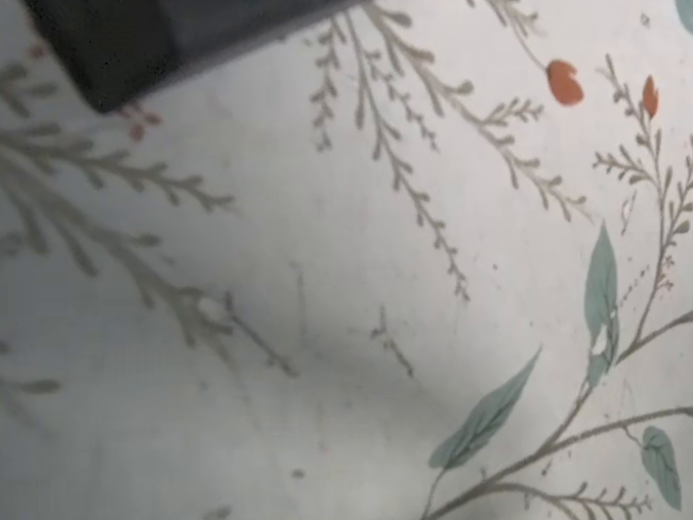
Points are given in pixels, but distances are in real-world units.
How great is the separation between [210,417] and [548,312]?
0.061 meters

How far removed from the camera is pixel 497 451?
0.364ft

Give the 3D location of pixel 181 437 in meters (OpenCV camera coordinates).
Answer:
(-0.018, 0.020, 0.086)

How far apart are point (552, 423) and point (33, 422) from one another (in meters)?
0.079

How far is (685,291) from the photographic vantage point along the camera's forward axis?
143mm

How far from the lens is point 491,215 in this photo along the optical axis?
0.369 ft

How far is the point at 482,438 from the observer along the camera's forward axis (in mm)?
109

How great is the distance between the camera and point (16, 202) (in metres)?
0.079

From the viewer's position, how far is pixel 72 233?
3.20 inches

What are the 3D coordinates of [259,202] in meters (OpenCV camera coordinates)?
(-0.009, -0.006, 0.092)

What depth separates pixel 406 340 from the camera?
102mm

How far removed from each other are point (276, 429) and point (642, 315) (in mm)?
82

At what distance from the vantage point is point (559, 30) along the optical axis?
0.405ft

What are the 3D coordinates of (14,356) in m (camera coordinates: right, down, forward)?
(-0.031, 0.010, 0.078)

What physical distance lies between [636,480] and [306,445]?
77 mm

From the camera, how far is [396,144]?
0.339ft
